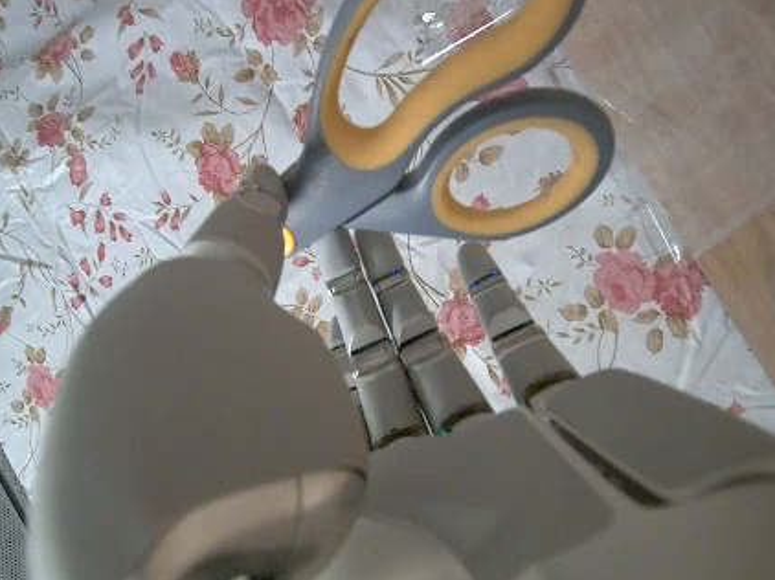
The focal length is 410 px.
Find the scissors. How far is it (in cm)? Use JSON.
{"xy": [355, 186], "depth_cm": 12.6}
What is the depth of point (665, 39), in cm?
28.5
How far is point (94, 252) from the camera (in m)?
0.551
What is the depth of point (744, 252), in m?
0.331
